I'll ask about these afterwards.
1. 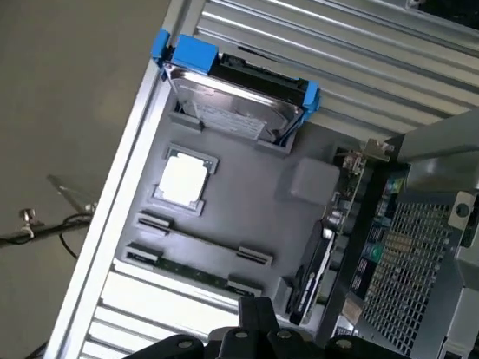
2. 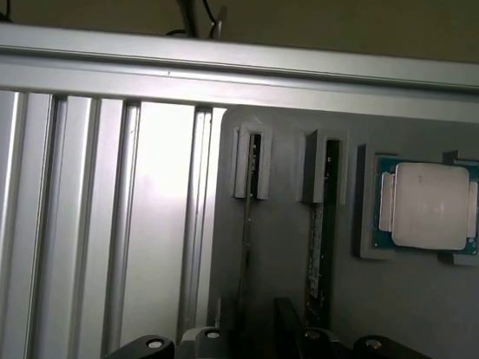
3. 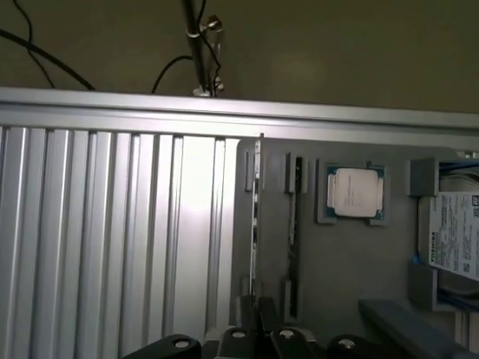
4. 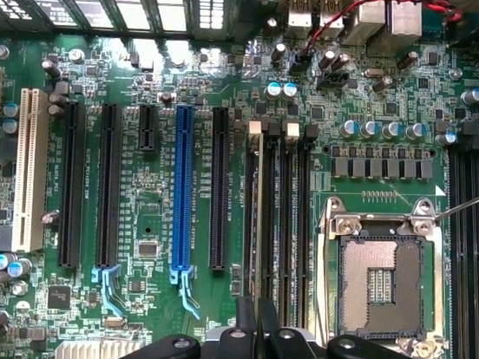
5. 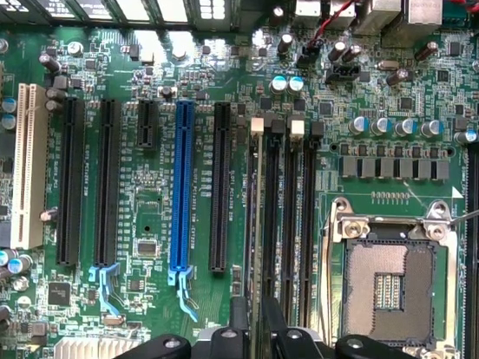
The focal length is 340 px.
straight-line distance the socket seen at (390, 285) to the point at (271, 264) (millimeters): 67
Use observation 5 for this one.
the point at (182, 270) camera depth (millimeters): 179
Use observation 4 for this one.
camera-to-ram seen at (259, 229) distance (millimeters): 196
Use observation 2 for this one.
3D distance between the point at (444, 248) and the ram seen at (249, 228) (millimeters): 96
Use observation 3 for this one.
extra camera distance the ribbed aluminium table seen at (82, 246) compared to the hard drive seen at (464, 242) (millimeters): 63
